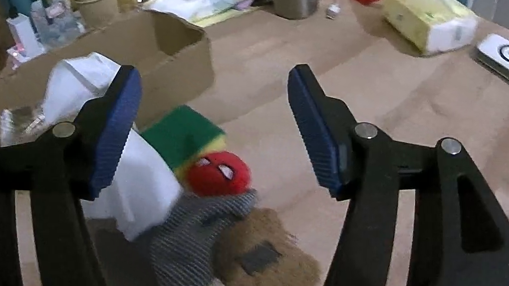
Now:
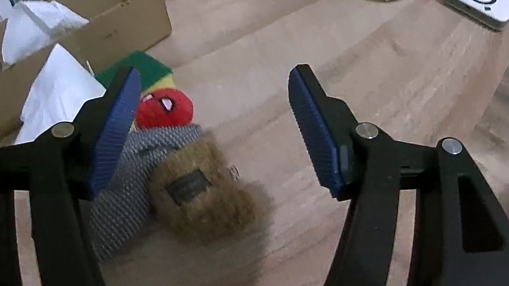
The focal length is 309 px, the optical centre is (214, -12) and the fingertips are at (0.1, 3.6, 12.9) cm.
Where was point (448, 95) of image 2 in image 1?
[480, 156]
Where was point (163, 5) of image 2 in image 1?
[208, 57]
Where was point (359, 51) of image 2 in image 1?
[403, 111]
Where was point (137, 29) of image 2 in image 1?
[183, 83]
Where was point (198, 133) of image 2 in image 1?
[256, 199]
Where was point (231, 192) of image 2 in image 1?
[299, 261]
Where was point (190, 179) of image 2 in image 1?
[259, 250]
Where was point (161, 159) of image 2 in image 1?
[226, 230]
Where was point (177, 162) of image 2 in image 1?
[243, 233]
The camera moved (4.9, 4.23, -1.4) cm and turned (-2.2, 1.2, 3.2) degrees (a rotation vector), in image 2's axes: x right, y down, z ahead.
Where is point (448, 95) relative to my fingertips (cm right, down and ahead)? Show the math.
In image 1: (480, 156)
Lens distortion: too large to triangulate
Depth ≈ 19.0 cm
Right of the camera ≈ 19.5 cm
Down from the camera ≈ 8.8 cm
Offset = (right, down, depth) − fingertips = (19.5, 8.8, 19.0) − (0.1, 3.6, 12.9) = (19.4, 5.2, 6.1) cm
Would closing now pinch that exact spot? no
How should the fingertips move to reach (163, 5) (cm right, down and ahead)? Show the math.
In image 1: (208, 57)
Lens distortion: small
With the camera's turn undone = (208, 57) rotated by (2.2, -1.2, -3.2) degrees = (205, 45)
Parallax in x = 205 − 163 = 42 px
Pixels from centre = 205 − 214 = -9 px
Depth = (focal length × move right − pixels from centre × move ahead) ÷ parallax = (309 × 4.9 − (-9) × (-1.4)) ÷ 42 = (1514.1 − 12.6) ÷ 42 = 1501.5 ÷ 42 = 35.8 cm
Right of the camera = (x − centre x) × depth ÷ focal length = (163 − 214) × 35.8 ÷ 309 = -5.9 cm
Down from the camera = (y − centre y) × depth ÷ focal length = (5 − (-12)) × 35.8 ÷ 309 = 2.0 cm
Offset = (right, down, depth) − fingertips = (-5.9, 2.0, 35.8) − (0.1, 3.6, 12.9) = (-6.0, -1.6, 22.9) cm
Would closing now pinch that exact spot? no
